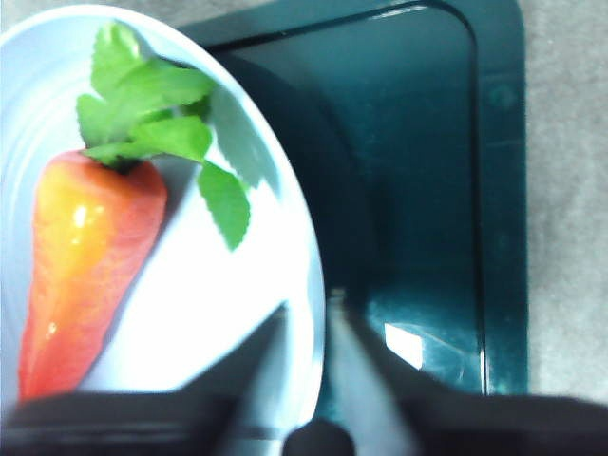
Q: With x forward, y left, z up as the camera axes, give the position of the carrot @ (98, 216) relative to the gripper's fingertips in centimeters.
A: (1.3, 6.9, 3.3)
